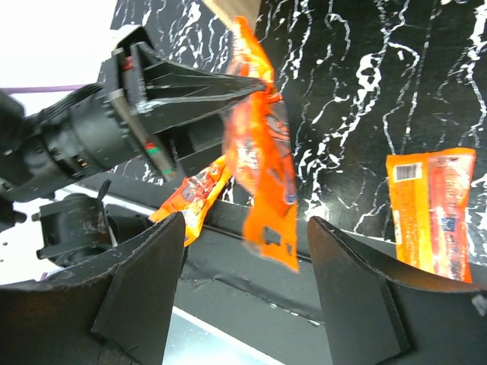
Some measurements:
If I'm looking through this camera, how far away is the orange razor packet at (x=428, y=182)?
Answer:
27.0 centimetres, roughly.
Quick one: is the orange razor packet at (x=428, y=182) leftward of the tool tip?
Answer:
No.
